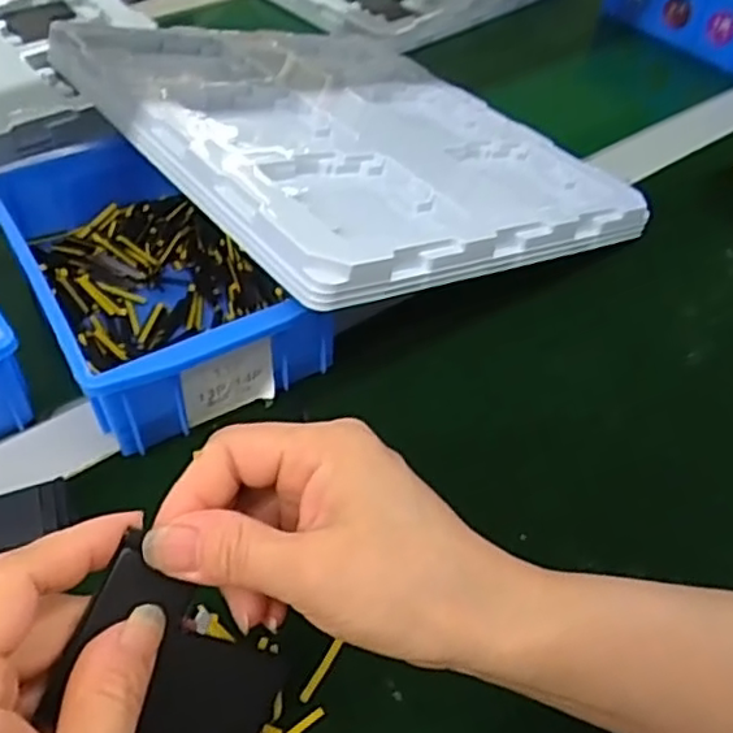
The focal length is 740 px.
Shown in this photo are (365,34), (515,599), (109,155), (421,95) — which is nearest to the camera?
(515,599)

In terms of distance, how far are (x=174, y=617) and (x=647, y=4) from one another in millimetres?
787

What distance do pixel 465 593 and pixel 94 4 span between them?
2.236 feet

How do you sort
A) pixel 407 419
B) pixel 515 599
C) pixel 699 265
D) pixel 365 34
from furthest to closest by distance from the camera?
pixel 365 34 > pixel 699 265 > pixel 407 419 > pixel 515 599

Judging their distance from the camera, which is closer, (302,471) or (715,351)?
(302,471)

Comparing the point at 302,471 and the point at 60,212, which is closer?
the point at 302,471

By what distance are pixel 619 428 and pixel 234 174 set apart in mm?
238

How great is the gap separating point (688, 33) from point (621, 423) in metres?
0.551

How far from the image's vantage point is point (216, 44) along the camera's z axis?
0.556 metres

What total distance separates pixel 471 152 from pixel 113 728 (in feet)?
1.390

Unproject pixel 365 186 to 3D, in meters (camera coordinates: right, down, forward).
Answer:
(0.000, -0.105, 0.431)

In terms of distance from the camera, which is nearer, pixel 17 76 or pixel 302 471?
pixel 302 471

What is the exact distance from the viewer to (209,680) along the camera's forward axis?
0.257 metres

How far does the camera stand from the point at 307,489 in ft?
0.760

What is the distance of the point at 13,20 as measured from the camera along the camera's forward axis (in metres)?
0.657

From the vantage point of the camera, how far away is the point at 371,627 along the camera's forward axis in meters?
0.214

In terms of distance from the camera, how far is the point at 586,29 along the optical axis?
832mm

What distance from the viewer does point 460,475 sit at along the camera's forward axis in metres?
0.379

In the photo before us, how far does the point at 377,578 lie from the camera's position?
0.700 ft

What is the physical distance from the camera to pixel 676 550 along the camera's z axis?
357mm

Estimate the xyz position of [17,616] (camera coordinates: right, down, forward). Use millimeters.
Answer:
(-91, 66, 194)

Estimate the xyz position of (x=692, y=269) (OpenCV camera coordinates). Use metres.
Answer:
(0.225, -0.067, 0.511)

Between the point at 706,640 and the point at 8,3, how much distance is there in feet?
2.454
